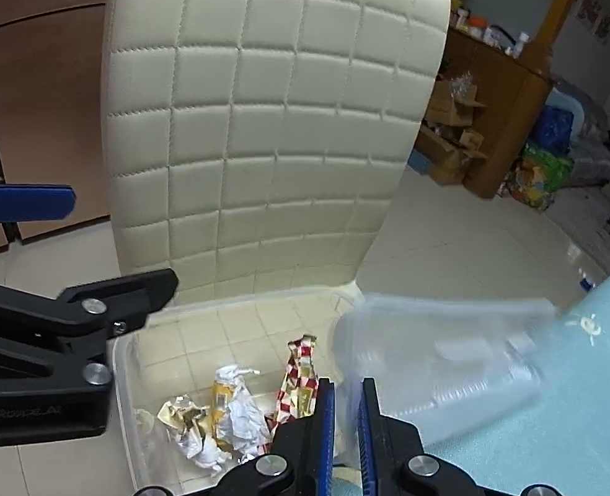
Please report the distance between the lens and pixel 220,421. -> I'd estimate 38.5 centimeters.
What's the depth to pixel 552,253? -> Around 190.2 centimeters.
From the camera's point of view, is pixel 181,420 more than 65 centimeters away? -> no
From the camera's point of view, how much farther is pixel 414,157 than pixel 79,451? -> Just about 149.3 centimeters.
